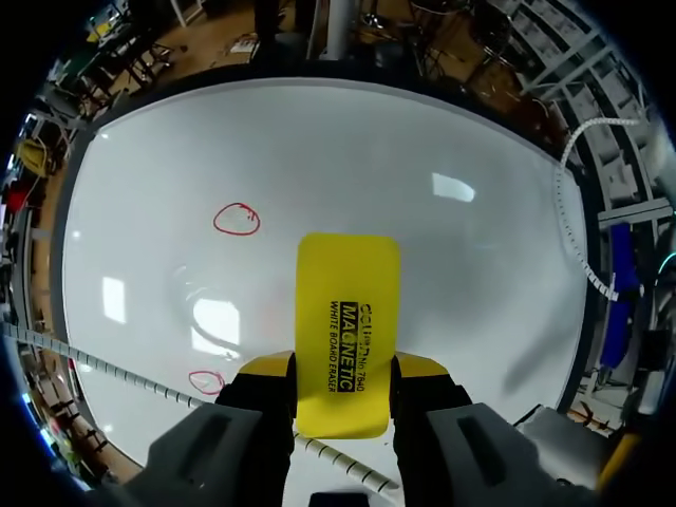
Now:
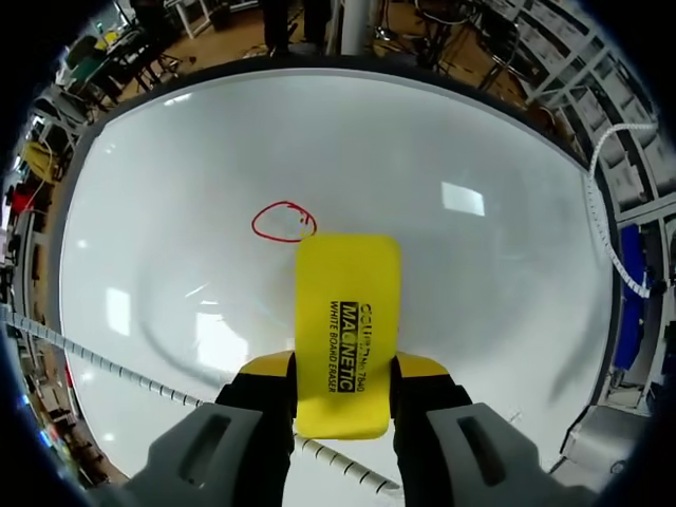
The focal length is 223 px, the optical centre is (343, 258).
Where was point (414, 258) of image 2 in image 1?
hidden
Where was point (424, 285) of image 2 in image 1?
hidden
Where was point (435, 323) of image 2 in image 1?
hidden
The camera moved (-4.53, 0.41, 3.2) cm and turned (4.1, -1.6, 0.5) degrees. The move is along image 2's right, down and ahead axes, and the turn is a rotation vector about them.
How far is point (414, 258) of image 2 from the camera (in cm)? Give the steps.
Same point in image 1: hidden, so can't triangulate
Estimated depth ≈ 13.8 cm
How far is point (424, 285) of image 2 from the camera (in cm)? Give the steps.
Same point in image 1: hidden, so can't triangulate
Estimated depth ≈ 13.7 cm
